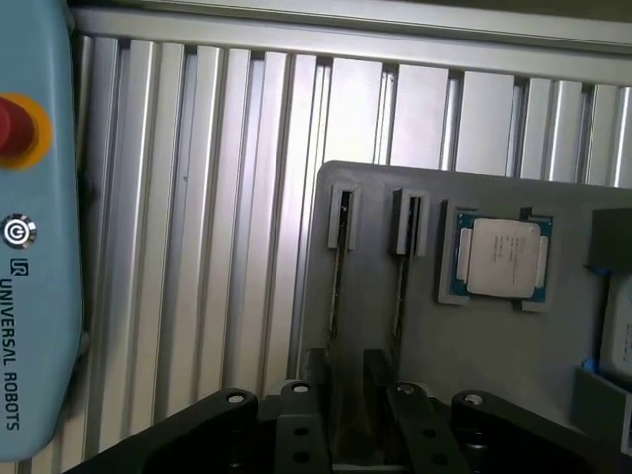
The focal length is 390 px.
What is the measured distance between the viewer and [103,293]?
0.760 feet

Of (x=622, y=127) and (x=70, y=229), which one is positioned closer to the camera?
(x=70, y=229)

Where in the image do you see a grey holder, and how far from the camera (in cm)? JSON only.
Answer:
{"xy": [435, 345], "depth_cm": 22.6}

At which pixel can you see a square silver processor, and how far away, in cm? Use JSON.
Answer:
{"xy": [500, 258], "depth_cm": 21.1}

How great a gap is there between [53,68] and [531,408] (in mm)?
317

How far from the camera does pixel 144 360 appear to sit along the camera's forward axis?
0.758ft

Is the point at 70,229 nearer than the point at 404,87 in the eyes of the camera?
Yes

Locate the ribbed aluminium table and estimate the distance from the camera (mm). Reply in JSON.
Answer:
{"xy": [227, 198], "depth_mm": 231}

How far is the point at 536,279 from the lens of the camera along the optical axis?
21.2cm

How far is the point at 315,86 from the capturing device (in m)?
0.232

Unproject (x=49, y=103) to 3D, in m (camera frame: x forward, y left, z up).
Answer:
(0.188, 0.130, 0.068)

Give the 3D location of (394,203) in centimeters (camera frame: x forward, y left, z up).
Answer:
(21.7, -4.4, 2.1)

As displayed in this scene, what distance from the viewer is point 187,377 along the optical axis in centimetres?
23.2

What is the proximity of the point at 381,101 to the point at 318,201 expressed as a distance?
7.2 cm

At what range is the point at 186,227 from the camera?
0.230m

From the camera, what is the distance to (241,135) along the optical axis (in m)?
0.230

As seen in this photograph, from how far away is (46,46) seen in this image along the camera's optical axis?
0.613 ft

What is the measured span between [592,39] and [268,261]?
232 mm

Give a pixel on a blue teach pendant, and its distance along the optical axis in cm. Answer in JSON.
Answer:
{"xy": [35, 248], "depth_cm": 19.3}

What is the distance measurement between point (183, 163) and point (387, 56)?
0.450ft
